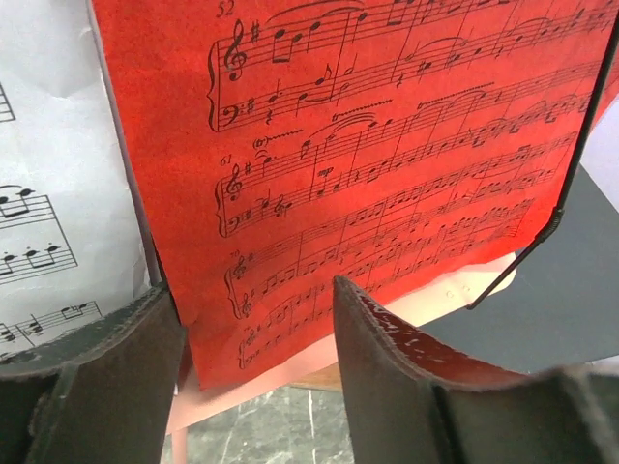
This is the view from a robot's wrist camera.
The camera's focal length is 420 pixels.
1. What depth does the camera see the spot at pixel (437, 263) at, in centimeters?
22.6
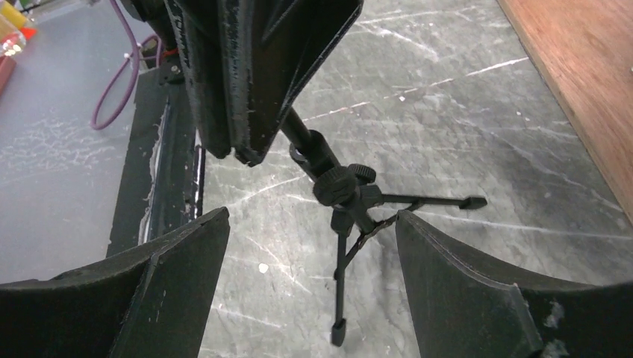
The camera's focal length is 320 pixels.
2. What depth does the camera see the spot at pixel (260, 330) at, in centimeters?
29.7
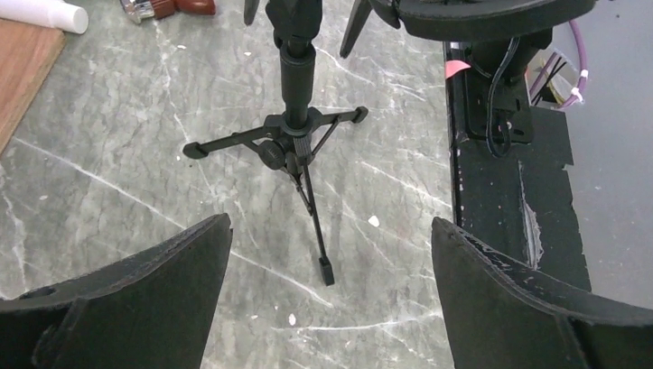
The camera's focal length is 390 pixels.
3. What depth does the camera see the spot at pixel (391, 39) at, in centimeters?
43.4
